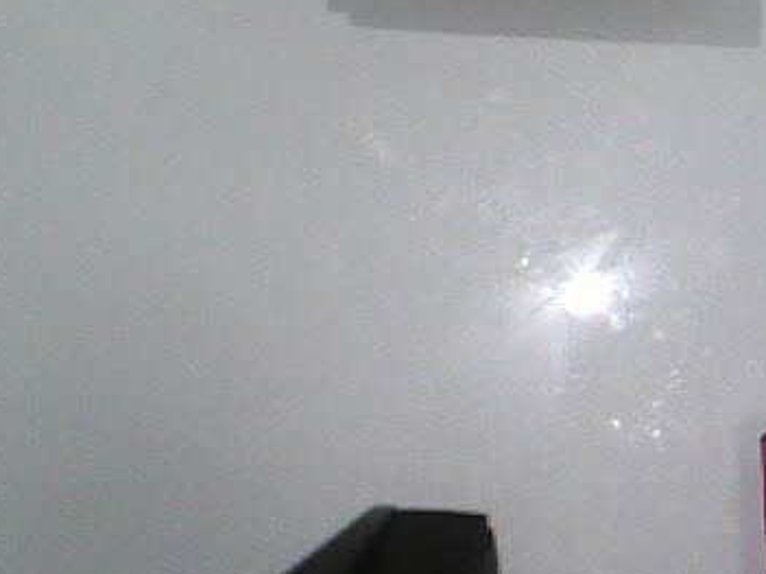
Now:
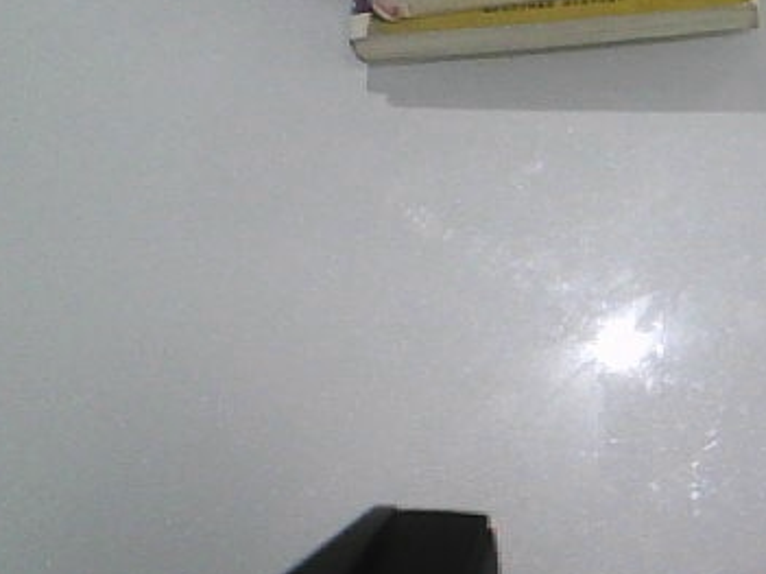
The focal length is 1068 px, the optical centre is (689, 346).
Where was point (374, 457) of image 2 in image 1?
[331, 386]
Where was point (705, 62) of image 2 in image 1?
out of view
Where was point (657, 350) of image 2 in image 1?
[623, 286]
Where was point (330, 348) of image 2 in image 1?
[287, 274]
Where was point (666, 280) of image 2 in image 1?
[634, 216]
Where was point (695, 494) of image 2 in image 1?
[657, 432]
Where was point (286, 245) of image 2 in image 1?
[242, 167]
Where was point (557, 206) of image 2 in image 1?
[524, 136]
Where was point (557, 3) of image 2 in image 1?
out of view
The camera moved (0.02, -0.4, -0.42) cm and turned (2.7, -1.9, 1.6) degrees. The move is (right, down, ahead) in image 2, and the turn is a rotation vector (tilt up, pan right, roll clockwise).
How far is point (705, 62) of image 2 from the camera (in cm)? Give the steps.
Match in image 1: out of view, so can't triangulate
Depth: about 40.2 cm
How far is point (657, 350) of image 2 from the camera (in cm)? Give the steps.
Match in image 1: (623, 286)
Lens distortion: small
Without the rotation = (623, 286) rotated by (-2.7, 1.9, -1.6) degrees = (658, 338)
Disparity in y = 338 - 350 = -12 px
Pixels from centre = 338 - 346 = -8 px
Depth = (focal length * move down - pixels from centre * move ahead) / disparity = (1068 * (-0.4) - (-8) * (-0.42)) / (-12) = (-427.2 - 3.36) / (-12) = -430.56 / (-12) = 35.9 cm
